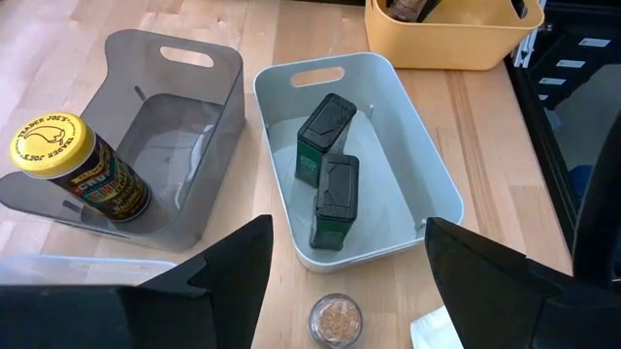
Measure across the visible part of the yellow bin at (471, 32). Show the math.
True size ≈ 18.8 cm
Opposite edges: (367, 34), (526, 34)
Apparent size = 526 − 367 = 159 px
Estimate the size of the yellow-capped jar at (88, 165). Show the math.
True size ≈ 11.5 cm
Opposite edges: (21, 128), (149, 198)
Apparent size = √((149 − 21)² + (198 − 128)²) = 146 px
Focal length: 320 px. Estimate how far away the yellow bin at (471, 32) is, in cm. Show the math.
Distance from the camera = focal length × true size / apparent size = 320 × 18.8 / 159 = 37.8 cm
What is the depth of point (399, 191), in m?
0.33
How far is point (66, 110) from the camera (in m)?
0.36
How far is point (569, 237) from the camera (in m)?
0.33
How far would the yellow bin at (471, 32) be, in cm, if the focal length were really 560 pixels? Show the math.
Distance from the camera = focal length × true size / apparent size = 560 × 18.8 / 159 = 66.2 cm
